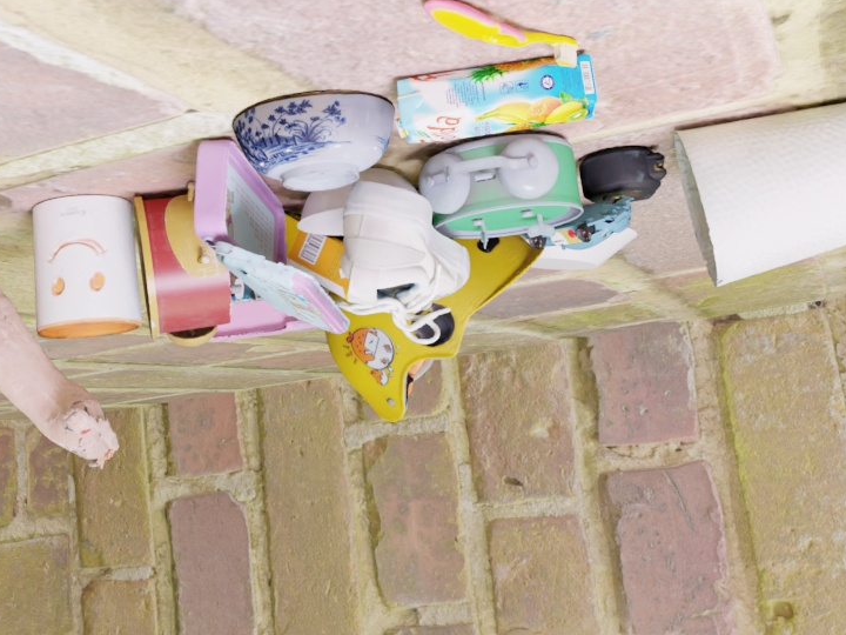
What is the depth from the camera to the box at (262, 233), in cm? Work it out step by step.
Opposite edges: (223, 138), (262, 336)
True size across the view ~ 15.5 cm
Size in pixels = sqrt((262 - 223)**2 + (336 - 138)**2) = 202 px
Focal length ~ 1080 px
Depth = focal length * true size / size in pixels = 1080 * 15.5 / 202 = 82.9 cm
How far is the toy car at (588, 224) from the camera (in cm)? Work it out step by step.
Opposite edges: (535, 247), (632, 199)
True size across the view ~ 9.3 cm
Size in pixels = sqrt((632 - 535)**2 + (247 - 199)**2) = 108 px
Depth = focal length * true size / size in pixels = 1080 * 9.3 / 108 = 93.0 cm
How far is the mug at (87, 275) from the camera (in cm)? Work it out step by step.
Opposite edges: (87, 194), (87, 337)
True size across the view ~ 11.7 cm
Size in pixels = 337 - 194 = 143 px
Depth = focal length * true size / size in pixels = 1080 * 11.7 / 143 = 88.4 cm
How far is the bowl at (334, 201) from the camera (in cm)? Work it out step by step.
Opposite edges: (301, 230), (396, 172)
True size across the view ~ 9.3 cm
Size in pixels = sqrt((396 - 301)**2 + (230 - 172)**2) = 111 px
Depth = focal length * true size / size in pixels = 1080 * 9.3 / 111 = 90.5 cm
